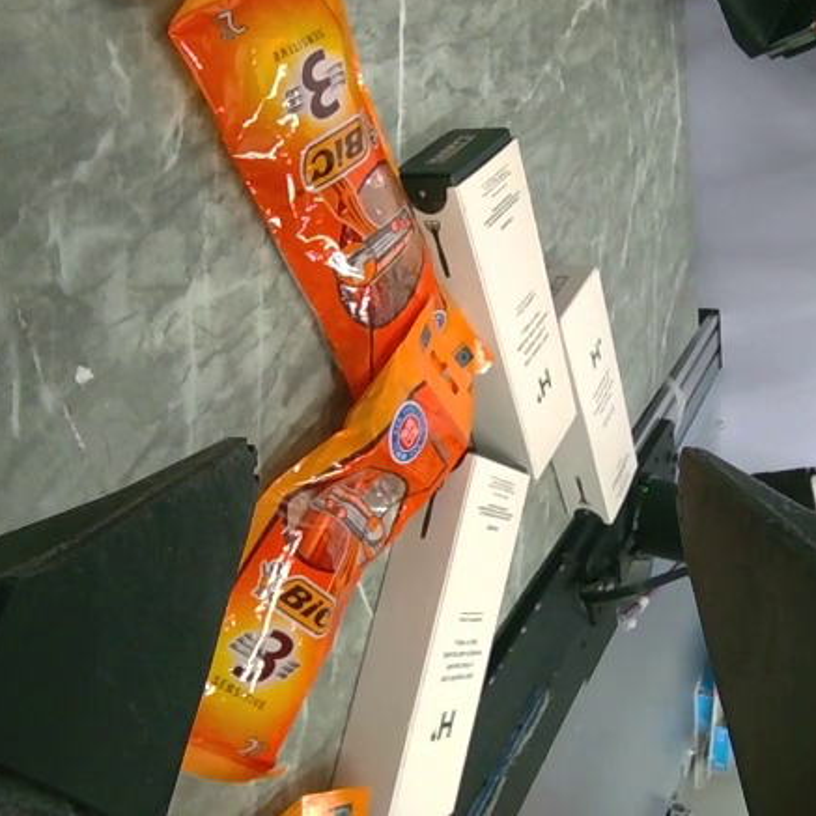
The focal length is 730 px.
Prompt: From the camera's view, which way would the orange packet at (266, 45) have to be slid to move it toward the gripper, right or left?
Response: right

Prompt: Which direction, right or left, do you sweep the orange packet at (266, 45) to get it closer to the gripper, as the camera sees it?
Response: right

